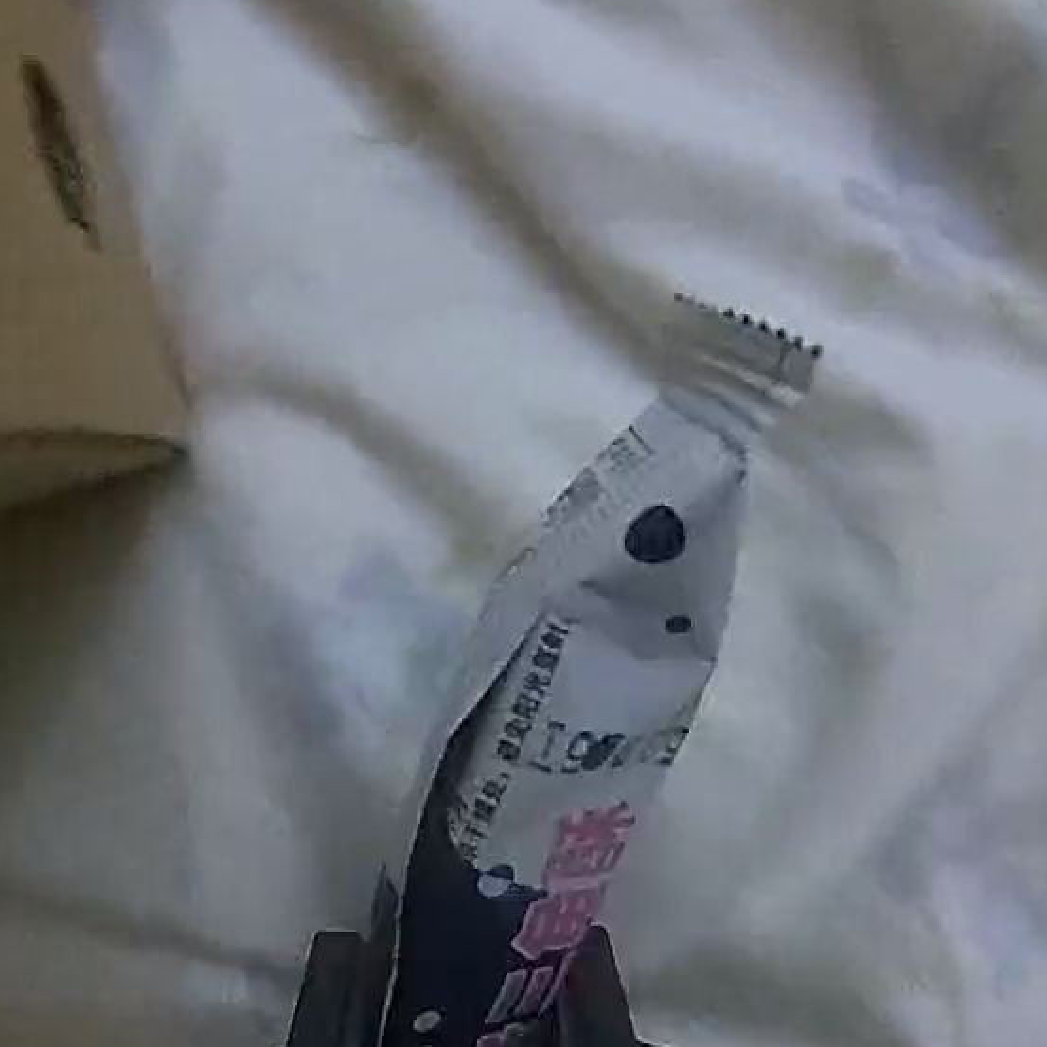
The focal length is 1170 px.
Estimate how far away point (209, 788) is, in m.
0.123
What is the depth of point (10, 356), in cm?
7.1
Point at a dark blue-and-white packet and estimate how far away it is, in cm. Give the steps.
Pixel: (585, 657)
Opposite edges: (440, 726), (642, 813)
Span in pixels = √((642 - 440)² + (813 - 726)²) = 220 px
Actual span ≈ 1.7 cm
Distance from the camera = focal length · actual span / span in pixels = 1170 · 1.7 / 220 = 9.0 cm
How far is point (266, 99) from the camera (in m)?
0.137
